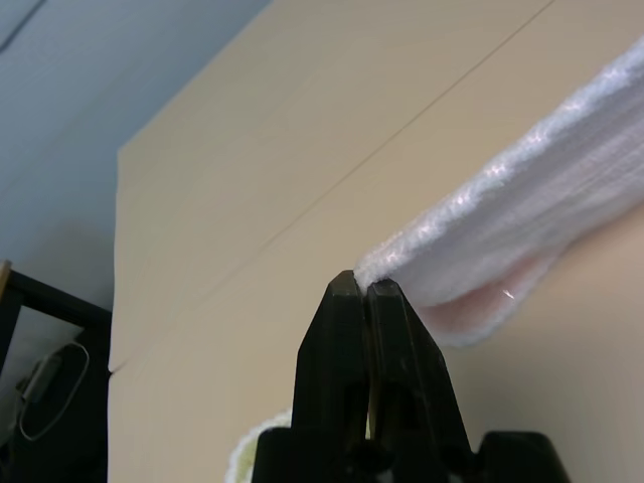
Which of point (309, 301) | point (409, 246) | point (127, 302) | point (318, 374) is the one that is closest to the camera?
point (318, 374)

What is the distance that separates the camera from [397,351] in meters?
0.081

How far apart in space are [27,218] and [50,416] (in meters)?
0.771

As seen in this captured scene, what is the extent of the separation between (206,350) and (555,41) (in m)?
0.395

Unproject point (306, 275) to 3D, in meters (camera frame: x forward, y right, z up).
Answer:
(0.346, -0.013, -0.024)

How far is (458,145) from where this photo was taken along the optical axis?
32.0 cm

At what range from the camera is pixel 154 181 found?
65.9 cm

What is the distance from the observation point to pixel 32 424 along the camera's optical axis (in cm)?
155.6

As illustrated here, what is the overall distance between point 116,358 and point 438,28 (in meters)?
0.502

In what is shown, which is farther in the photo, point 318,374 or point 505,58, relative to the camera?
point 505,58

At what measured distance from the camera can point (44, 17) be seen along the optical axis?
3.089 feet

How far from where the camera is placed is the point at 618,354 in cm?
19.5

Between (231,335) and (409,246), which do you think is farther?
(231,335)

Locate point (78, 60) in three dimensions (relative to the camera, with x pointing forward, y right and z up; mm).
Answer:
(1018, -619, 480)

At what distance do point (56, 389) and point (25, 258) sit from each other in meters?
0.577

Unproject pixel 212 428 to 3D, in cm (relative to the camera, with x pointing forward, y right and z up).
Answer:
(31.9, -8.6, -14.4)

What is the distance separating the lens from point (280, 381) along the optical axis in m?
0.304

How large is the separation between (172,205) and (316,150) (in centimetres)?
25.2

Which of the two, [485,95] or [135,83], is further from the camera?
[135,83]

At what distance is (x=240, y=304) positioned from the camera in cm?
37.6

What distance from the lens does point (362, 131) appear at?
402 millimetres

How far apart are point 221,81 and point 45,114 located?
0.678 m

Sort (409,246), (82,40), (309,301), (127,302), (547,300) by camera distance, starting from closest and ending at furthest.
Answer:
1. (409,246)
2. (547,300)
3. (309,301)
4. (127,302)
5. (82,40)
